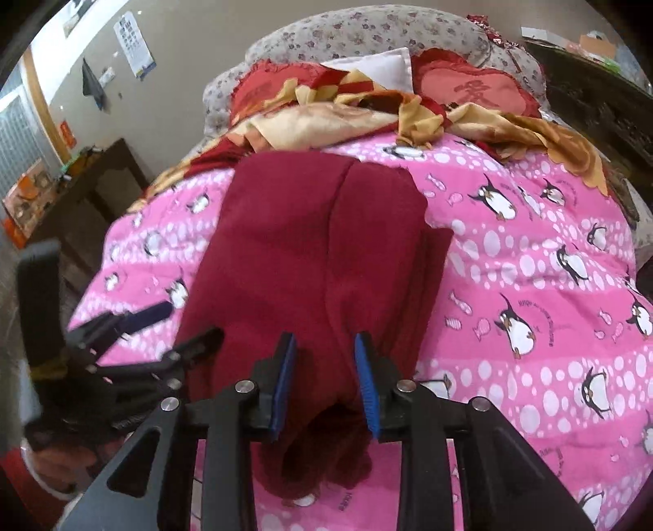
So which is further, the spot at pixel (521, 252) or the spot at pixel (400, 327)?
spot at pixel (521, 252)

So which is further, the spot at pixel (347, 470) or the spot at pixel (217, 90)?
spot at pixel (217, 90)

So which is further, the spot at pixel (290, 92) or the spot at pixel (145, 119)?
spot at pixel (145, 119)

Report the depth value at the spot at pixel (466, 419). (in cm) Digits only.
6.1

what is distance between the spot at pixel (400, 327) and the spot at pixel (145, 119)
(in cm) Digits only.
180.7

